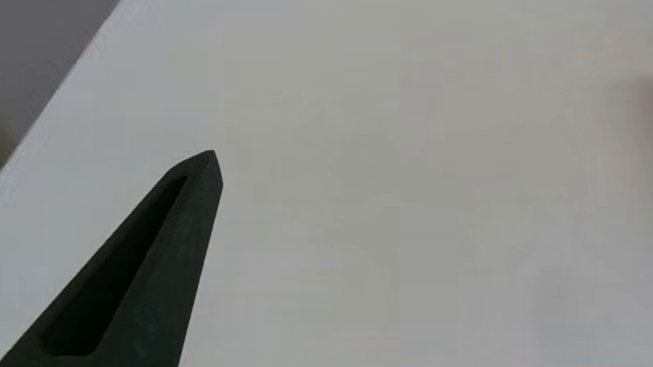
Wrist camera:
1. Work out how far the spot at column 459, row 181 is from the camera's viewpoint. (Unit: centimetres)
37.1 centimetres
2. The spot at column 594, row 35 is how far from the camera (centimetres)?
48.3 centimetres
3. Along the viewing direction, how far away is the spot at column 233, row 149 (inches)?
15.5 inches
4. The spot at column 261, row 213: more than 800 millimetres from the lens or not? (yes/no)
no
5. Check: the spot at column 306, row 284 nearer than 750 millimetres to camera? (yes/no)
yes
